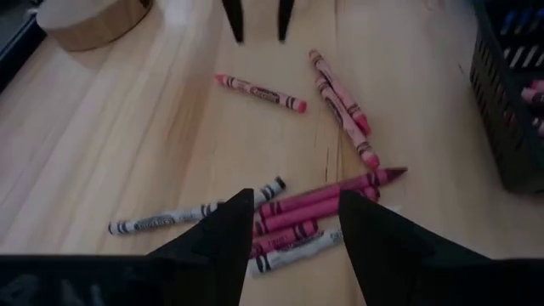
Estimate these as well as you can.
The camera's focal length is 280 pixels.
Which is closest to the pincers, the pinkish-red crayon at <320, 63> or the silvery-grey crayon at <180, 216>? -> Of the pinkish-red crayon at <320, 63> and the silvery-grey crayon at <180, 216>, the one the claw is nearest to is the silvery-grey crayon.
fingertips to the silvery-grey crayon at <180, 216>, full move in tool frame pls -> In the tool frame, the offset from the fingertips to the silvery-grey crayon at <180, 216> is 0.071 m to the left, 0.043 m down and 0.058 m forward.
